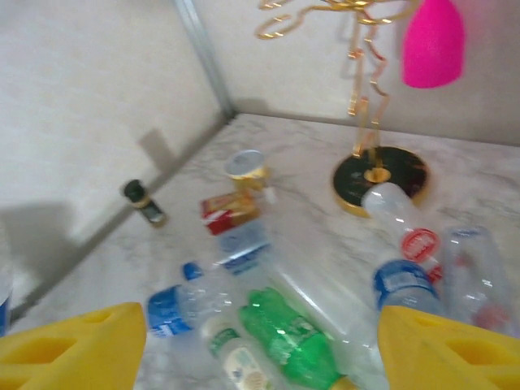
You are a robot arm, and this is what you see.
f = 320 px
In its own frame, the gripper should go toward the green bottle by 31 mm to the right and 211 mm down.
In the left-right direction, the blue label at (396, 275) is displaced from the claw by 147 mm to the right.
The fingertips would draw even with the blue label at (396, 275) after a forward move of 214 mm.
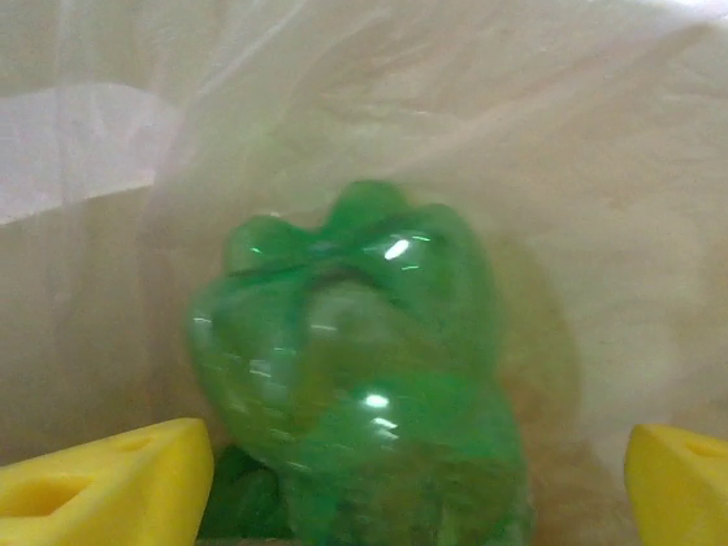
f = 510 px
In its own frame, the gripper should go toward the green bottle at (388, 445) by 5 mm to the left and 11 mm up.
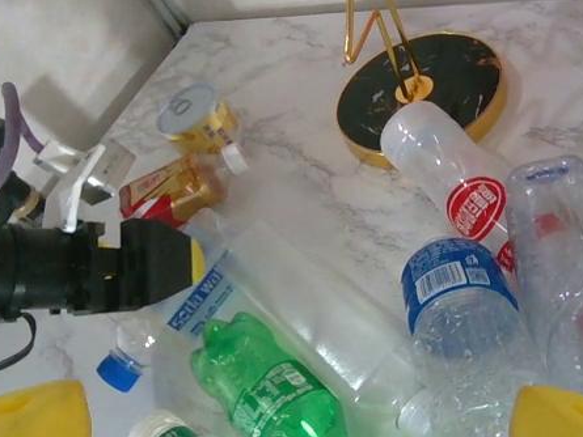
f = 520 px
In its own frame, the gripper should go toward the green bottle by 8 mm to the left and 164 mm down.
